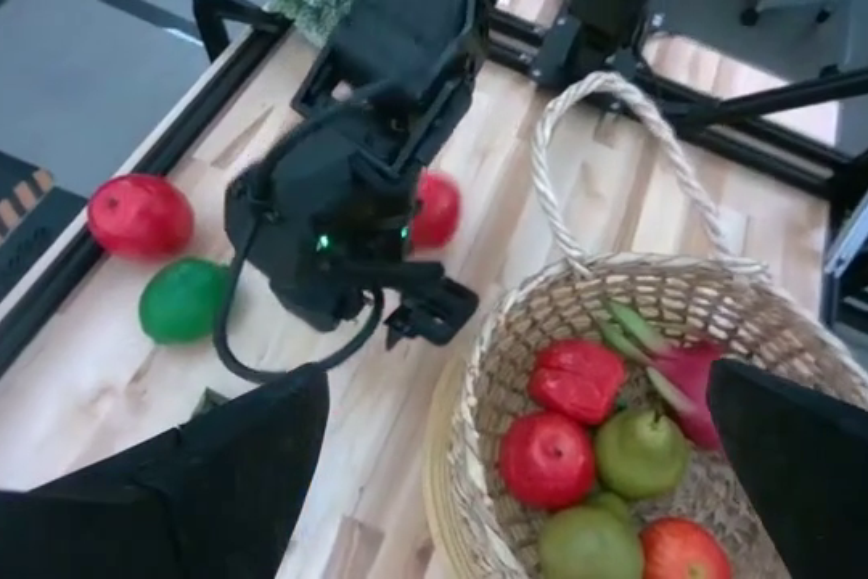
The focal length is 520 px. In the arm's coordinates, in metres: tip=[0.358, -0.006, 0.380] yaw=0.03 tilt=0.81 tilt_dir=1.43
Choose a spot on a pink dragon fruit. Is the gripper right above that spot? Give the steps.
Pink dragon fruit: at (683, 378)
Spot straight below the gripper: (407, 506)
Error right in the picture ~ 0.218 m
Error up in the picture ~ 0.095 m
Picture right, in the arm's axes = (cos(yaw), sin(yaw)) = (cos(0.03), sin(0.03)) = (1.000, 0.030)
Picture up, in the arm's axes = (-sin(yaw), cos(yaw)) = (-0.030, 1.000)
Move = error right * picture right + error up * picture up = 0.218 * (1.000, 0.030) + 0.095 * (-0.030, 1.000) = (0.215, 0.102) m
New position = tip + move = (0.358, -0.006) + (0.215, 0.102) = (0.573, 0.096) m
Length of the move = sqrt(0.215**2 + 0.102**2) = 0.238 m
Lined up (within 0.02 m)? 0.238 >= 0.02, so no
